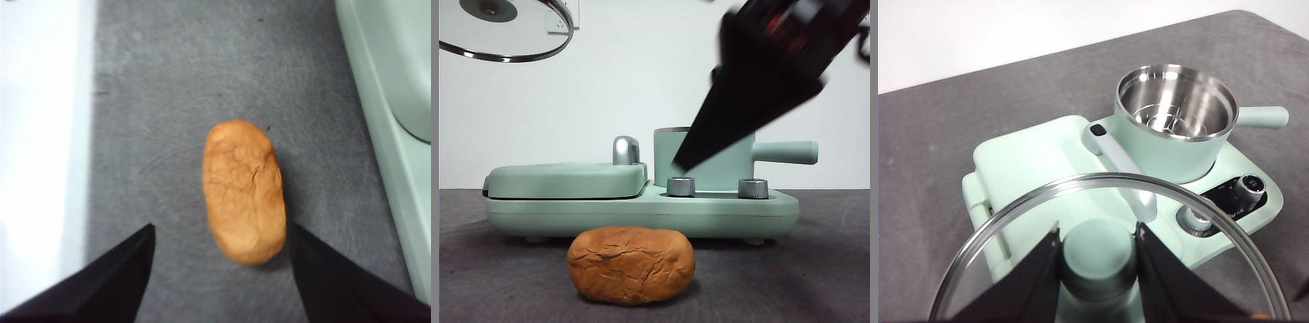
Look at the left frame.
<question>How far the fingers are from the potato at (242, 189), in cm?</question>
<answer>6.1</answer>
